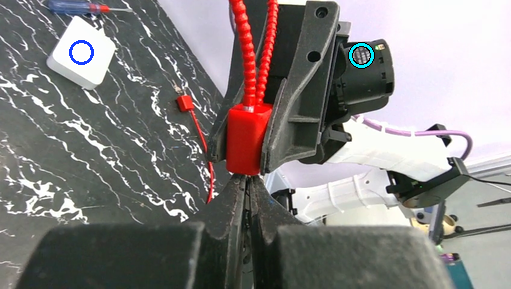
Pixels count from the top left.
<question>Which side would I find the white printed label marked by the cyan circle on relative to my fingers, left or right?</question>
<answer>Right</answer>
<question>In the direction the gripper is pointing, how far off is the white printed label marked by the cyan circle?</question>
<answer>Around 13.5 centimetres</answer>
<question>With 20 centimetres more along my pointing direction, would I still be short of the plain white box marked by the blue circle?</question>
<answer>Yes</answer>
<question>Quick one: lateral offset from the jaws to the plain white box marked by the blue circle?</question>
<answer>25.7 centimetres to the left</answer>
